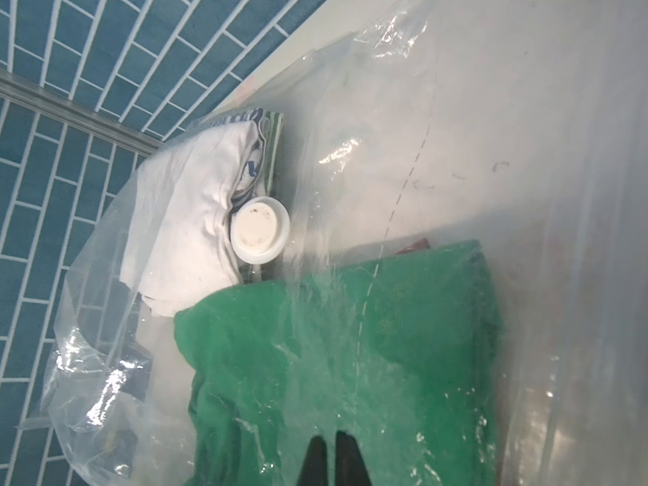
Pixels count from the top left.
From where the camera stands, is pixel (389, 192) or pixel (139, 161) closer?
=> pixel (389, 192)
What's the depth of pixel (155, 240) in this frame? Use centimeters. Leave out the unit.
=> 34.7
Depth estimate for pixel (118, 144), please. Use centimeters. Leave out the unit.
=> 69.0
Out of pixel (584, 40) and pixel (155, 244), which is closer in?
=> pixel (584, 40)
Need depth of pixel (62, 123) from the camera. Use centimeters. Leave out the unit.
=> 63.0
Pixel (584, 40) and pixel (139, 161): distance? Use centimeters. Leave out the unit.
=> 76.1
